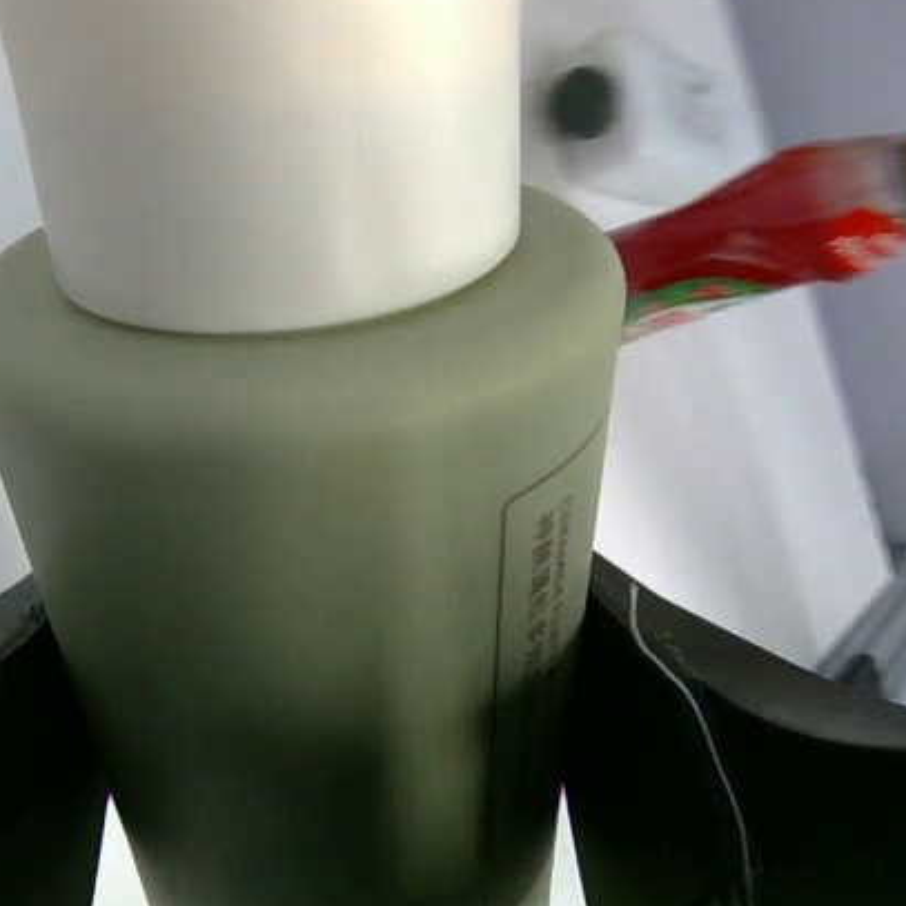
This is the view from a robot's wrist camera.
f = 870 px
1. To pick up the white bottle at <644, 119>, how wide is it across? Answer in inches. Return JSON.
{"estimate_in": 3.4}
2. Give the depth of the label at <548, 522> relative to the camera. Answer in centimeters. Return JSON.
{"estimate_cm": 7.9}
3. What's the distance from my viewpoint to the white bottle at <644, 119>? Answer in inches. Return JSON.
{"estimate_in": 18.0}
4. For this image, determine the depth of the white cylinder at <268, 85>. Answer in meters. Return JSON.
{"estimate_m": 0.061}
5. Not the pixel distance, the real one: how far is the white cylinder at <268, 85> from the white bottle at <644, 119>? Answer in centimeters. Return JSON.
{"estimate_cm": 45.1}
